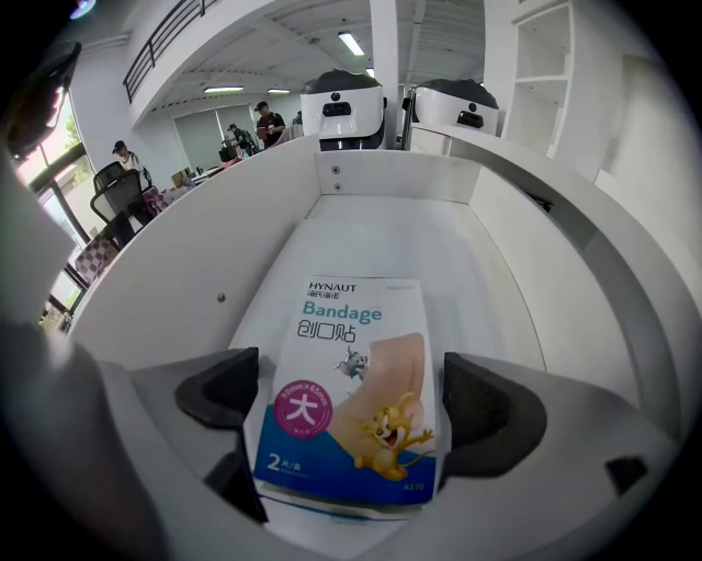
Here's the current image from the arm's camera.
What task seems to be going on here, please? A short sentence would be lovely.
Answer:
The gripper seems to be picking up or putting down a package of bandages in a white tray.
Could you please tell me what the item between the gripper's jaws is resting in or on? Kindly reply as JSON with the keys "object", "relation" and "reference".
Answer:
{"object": "bandage box", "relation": "in", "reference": "white tray"}
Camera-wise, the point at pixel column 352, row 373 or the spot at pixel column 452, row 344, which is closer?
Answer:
Depth-wise, of the point at pixel column 352, row 373 and the spot at pixel column 452, row 344, the nearer is the point at pixel column 352, row 373.
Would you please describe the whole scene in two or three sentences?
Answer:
A wide, round fisheye view shows a gripper with dark-tipped jaws on either side of a HYNAUT bandage package with cartoon characters on it, inside a white, high-sided tray. Two white machines with dark tops stand beyond the tray. In the background is a bright room with ceiling lights, a few people, an office chair and large windows on the left.
